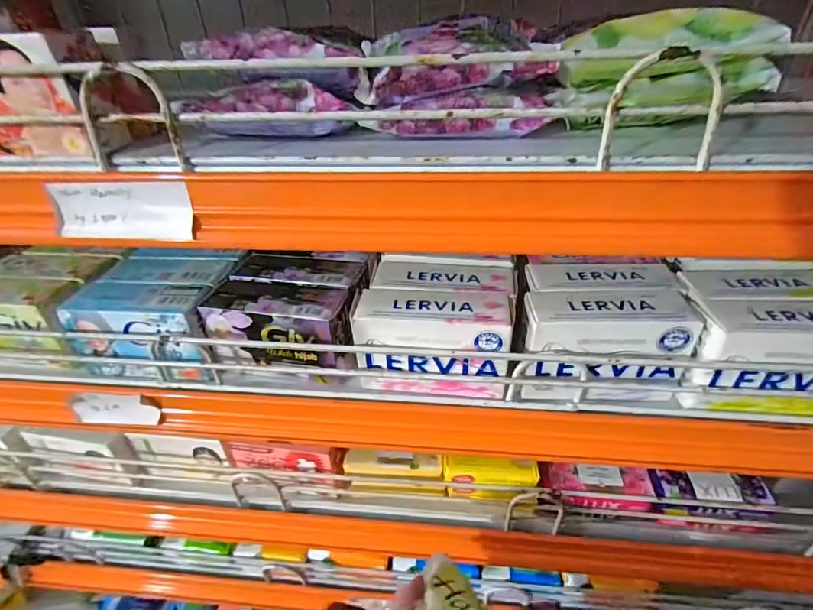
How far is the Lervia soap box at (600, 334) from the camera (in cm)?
27.1
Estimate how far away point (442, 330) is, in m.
0.262
